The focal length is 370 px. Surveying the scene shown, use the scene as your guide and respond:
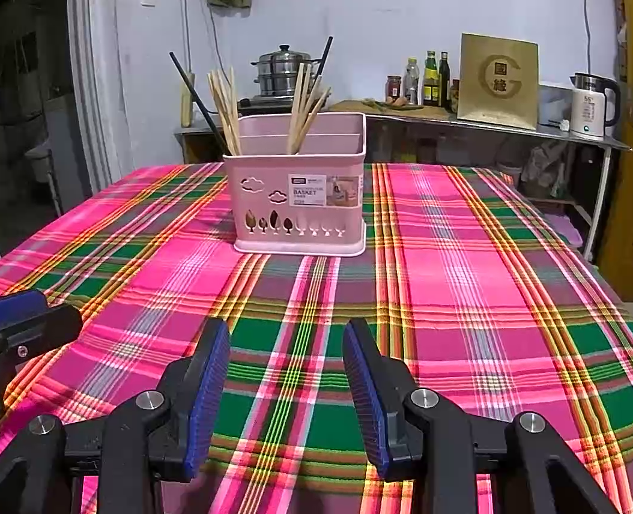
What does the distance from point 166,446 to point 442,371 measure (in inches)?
8.61

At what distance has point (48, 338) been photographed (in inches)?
5.01

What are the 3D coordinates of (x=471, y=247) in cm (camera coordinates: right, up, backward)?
(17.8, 0.9, -39.8)

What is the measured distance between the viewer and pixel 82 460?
60 mm

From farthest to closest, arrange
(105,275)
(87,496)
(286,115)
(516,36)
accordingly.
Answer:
(516,36)
(286,115)
(105,275)
(87,496)

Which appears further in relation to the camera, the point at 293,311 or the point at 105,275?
the point at 105,275

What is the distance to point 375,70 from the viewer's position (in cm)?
154.3

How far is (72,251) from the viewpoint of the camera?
417 millimetres

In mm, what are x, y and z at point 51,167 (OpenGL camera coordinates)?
(-1730, 571, -1925)

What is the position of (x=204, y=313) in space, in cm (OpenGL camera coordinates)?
(-9.7, -5.0, -31.0)

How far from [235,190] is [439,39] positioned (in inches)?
59.38

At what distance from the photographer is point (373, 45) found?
58.74 inches

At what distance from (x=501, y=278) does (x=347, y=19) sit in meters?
1.582

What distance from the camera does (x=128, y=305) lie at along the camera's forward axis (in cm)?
31.6

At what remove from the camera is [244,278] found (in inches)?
14.01

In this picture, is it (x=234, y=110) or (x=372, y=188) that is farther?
(x=372, y=188)

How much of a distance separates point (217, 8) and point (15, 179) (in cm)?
212.4

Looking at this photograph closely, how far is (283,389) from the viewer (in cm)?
23.6

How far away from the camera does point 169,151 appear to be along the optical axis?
1402 mm

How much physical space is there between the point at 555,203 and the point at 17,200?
11.728 ft

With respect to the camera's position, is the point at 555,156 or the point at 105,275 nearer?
the point at 105,275

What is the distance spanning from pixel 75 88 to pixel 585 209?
216.1 cm

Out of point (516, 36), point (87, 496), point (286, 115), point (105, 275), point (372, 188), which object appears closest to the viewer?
point (87, 496)
